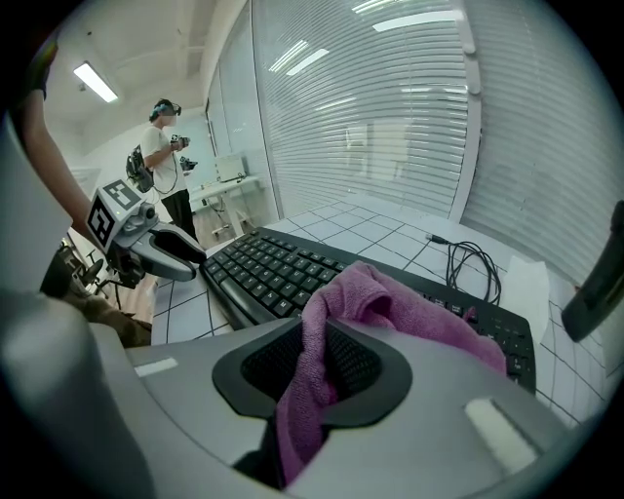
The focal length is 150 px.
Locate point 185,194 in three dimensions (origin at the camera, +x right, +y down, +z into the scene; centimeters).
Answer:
(-141.0, -60.8, 126.6)

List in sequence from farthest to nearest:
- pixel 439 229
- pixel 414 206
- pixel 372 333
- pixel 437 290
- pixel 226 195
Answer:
1. pixel 226 195
2. pixel 414 206
3. pixel 439 229
4. pixel 437 290
5. pixel 372 333

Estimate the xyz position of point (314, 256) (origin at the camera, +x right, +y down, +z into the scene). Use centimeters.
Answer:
(0.1, 1.0, 19.6)

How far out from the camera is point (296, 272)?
17.6cm

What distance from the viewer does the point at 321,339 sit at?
0.327 feet

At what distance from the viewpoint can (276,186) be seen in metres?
1.060

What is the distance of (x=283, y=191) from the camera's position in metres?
1.026

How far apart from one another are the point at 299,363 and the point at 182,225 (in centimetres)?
194.7

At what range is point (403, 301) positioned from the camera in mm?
103

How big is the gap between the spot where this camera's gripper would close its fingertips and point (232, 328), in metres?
0.096

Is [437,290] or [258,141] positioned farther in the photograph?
[258,141]

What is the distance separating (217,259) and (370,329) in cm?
23.0

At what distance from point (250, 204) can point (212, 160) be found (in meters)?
1.936

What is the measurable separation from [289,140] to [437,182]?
755mm

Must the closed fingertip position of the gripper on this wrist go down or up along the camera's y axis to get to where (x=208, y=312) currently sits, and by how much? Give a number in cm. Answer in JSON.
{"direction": "down", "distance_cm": 2.7}

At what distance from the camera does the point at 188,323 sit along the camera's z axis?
0.461ft

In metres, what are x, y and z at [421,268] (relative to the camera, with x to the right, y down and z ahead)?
(0.160, 0.028, 0.190)

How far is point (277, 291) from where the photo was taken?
15.6 centimetres

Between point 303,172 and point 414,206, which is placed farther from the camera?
point 303,172

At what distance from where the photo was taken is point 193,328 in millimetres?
135

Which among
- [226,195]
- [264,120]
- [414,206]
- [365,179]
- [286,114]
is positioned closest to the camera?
[414,206]

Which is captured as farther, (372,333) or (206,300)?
(206,300)

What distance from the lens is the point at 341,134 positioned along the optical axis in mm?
469

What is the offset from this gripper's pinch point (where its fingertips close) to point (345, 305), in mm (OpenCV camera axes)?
(32, -10, 2)

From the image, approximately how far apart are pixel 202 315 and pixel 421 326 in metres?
0.234

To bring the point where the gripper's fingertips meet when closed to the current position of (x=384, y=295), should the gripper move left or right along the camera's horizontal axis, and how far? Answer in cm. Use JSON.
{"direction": "right", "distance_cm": 6.1}

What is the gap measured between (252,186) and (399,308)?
64.61 inches
